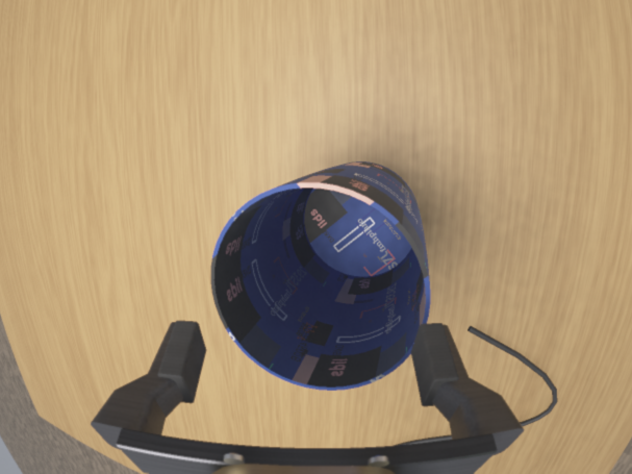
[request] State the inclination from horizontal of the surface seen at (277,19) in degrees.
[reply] 0 degrees
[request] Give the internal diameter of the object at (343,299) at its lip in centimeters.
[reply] 9 cm
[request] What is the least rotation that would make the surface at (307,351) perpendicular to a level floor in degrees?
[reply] 0 degrees
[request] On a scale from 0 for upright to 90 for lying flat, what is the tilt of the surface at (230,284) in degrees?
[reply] 0 degrees
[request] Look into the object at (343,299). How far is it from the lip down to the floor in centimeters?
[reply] 13 cm
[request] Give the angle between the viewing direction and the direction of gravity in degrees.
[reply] 22 degrees
